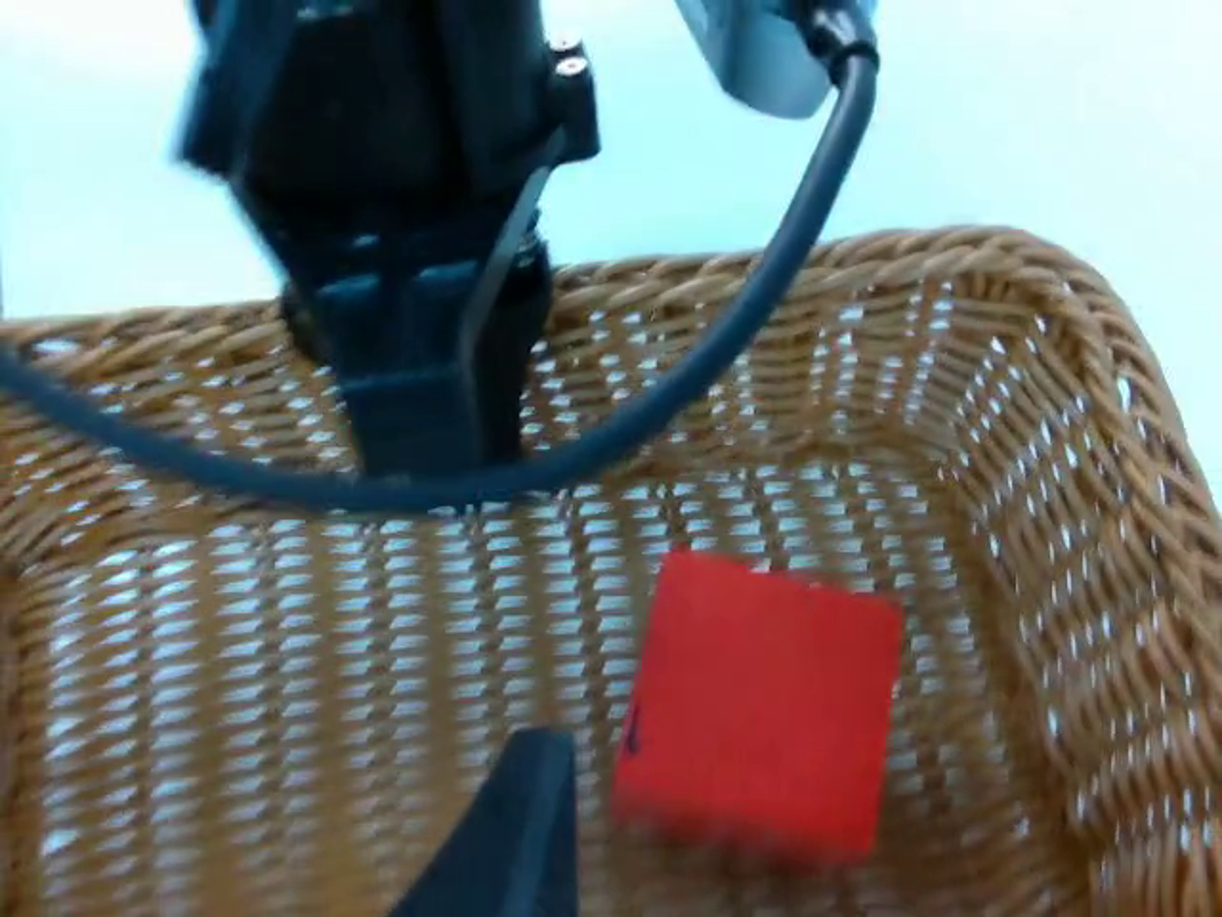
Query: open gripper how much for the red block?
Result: Roughly 1.9 inches.
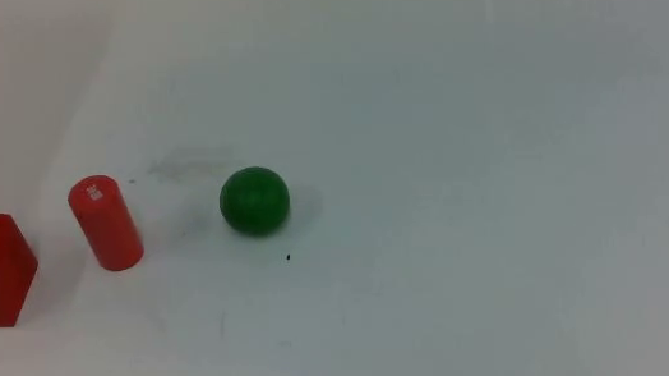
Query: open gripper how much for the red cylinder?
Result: Roughly 1.1 inches.
